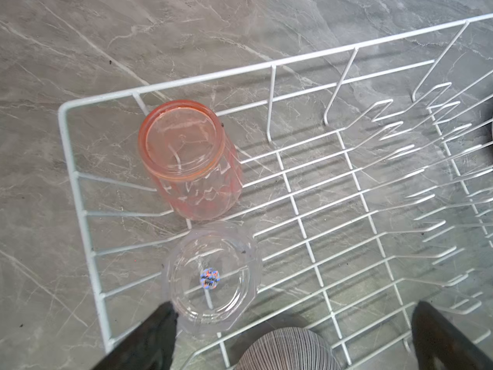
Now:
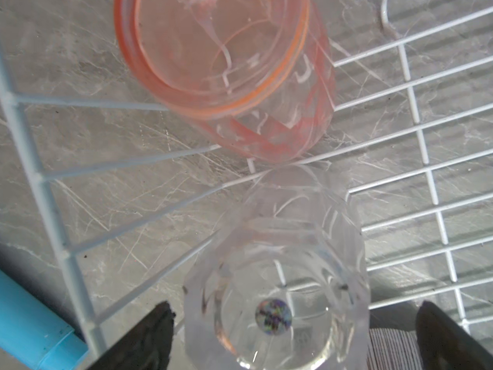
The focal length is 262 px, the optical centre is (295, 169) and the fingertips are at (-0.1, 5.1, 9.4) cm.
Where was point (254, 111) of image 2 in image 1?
[197, 183]
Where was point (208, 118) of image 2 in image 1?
[176, 181]
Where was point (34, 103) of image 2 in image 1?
[2, 191]
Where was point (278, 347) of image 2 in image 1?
[211, 297]
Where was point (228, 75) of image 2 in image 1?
[182, 165]
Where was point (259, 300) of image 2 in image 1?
[201, 270]
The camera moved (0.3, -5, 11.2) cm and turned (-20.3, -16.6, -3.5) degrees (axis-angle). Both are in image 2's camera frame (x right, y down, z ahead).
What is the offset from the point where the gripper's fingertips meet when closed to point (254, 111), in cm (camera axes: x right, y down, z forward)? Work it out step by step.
In image 1: (197, 183)
Lens distortion: small, but non-square pixels can throw off triangulation
Depth by eye ≈ 8.7 cm
Right of the camera = (x − centre x) × depth / focal length = (254 − 295) × 8.7 / 262 = -1.4 cm
Down from the camera = (y − centre y) × depth / focal length = (111 − 169) × 8.7 / 262 = -1.9 cm
From the fingertips = (right, down, depth) − fingertips = (-1.4, -1.9, 8.7) − (-0.1, 5.1, 9.4) = (-1.3, -7.0, -0.7) cm
If I closed now, would that point be between the fingertips? no
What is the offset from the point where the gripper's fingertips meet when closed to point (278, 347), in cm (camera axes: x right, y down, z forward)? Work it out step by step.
In image 1: (211, 297)
Lens distortion: small
Without the rotation = (211, 297) rotated by (20.3, 16.6, 3.5) degrees = (290, 189)
Parallax in y = 189 − 347 = -158 px
Pixels from centre = 189 − 169 = 20 px
Depth = (focal length × move down − pixels from centre × move ahead) / parallax = (262 × (-5) − 20 × 11.2) / (-158) = (-1310 − 224) / (-158) = -1534 / (-158) = 9.7 cm
Right of the camera ≈ -0.6 cm
Down from the camera ≈ 6.2 cm
From the fingertips = (right, down, depth) − fingertips = (-0.6, 6.2, 9.7) − (-0.1, 5.1, 9.4) = (-0.5, 1.1, 0.3) cm
If I closed now, would that point be between the fingertips? maybe
